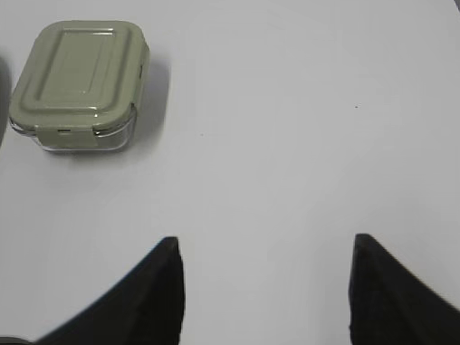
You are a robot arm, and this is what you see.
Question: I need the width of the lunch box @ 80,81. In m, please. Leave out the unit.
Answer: 0.10

